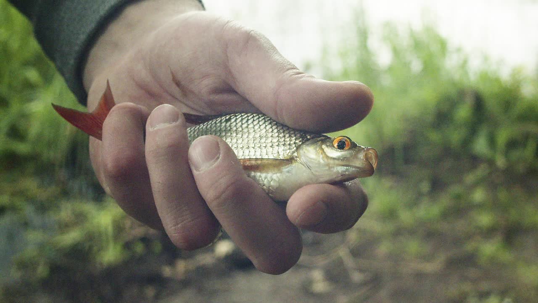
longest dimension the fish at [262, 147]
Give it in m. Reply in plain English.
The physical length of the fish at [262, 147] comes to roughly 0.130 meters.

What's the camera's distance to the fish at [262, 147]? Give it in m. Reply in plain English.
The estimated depth of the fish at [262, 147] from the camera is 0.272 meters.

